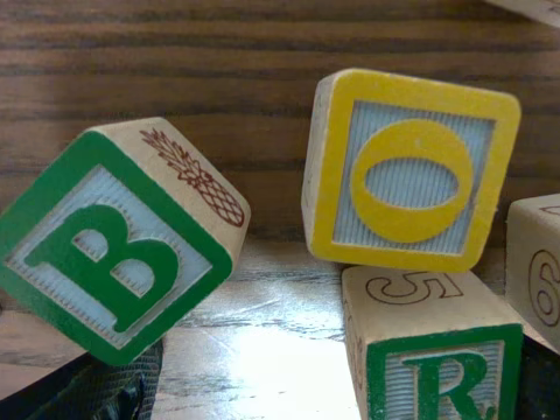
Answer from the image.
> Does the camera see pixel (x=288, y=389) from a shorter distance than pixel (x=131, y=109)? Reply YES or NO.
NO
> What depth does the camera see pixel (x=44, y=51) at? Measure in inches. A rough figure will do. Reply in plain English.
Pixel (x=44, y=51) has a depth from the camera of 3in.
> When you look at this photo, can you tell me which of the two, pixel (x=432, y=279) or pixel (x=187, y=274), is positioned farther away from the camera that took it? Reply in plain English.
Between pixel (x=432, y=279) and pixel (x=187, y=274), the one lying at greater depth is pixel (x=432, y=279).
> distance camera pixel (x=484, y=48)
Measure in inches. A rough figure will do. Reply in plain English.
Pixel (x=484, y=48) sits 3in from the camera.
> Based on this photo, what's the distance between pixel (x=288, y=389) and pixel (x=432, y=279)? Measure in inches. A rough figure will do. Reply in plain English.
A straight line from pixel (x=288, y=389) to pixel (x=432, y=279) would be 2in long.
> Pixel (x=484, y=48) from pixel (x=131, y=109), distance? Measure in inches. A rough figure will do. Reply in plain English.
Going straight from pixel (x=484, y=48) to pixel (x=131, y=109) covers 3in.
